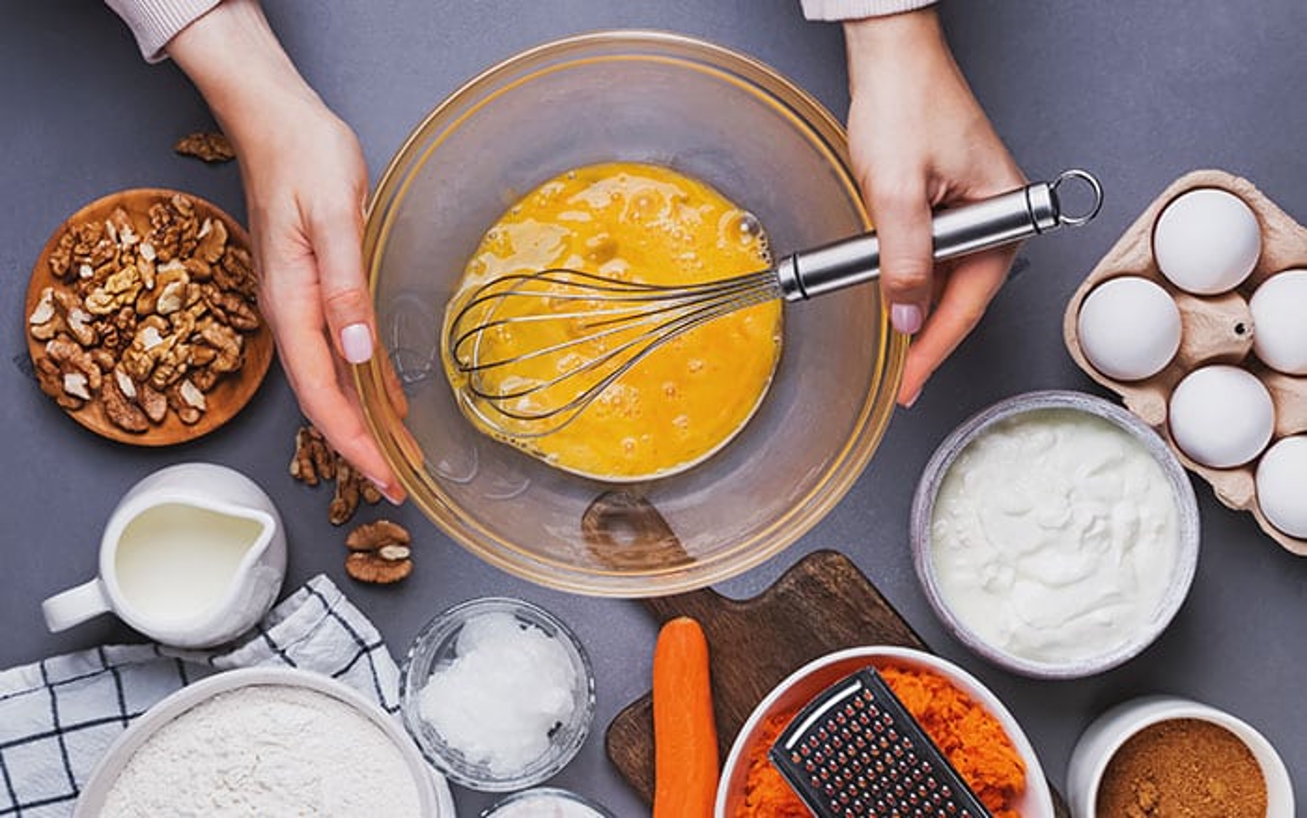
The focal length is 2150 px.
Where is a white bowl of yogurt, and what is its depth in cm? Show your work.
Location: (1054, 535)
Opposite edges: (945, 441), (1162, 628)
Apparent size = sqrt((1162 - 945)^2 + (628 - 441)^2) = 286 px
Actual size ≈ 12.1 cm
Depth = focal length * actual size / apparent size = 2150 * 12.1 / 286 = 91.0 cm
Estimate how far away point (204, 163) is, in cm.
94.0
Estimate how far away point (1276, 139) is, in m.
0.95
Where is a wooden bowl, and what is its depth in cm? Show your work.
Location: (221, 389)
Opposite edges: (92, 202), (211, 430)
Apparent size = sqrt((211 - 92)^2 + (430 - 202)^2) = 257 px
Actual size ≈ 11.1 cm
Depth = focal length * actual size / apparent size = 2150 * 11.1 / 257 = 92.9 cm
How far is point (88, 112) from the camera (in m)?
0.94
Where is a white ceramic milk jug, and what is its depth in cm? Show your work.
Location: (183, 559)
Opposite edges: (45, 622), (279, 518)
Apparent size = sqrt((279 - 45)^2 + (622 - 518)^2) = 256 px
Actual size ≈ 10.7 cm
Depth = focal length * actual size / apparent size = 2150 * 10.7 / 256 = 89.9 cm
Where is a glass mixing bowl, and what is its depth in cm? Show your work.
Location: (686, 139)
Opposite edges: (585, 38), (669, 592)
Apparent size = sqrt((669 - 585)^2 + (592 - 38)^2) = 560 px
Actual size ≈ 23.1 cm
Depth = focal length * actual size / apparent size = 2150 * 23.1 / 560 = 88.7 cm
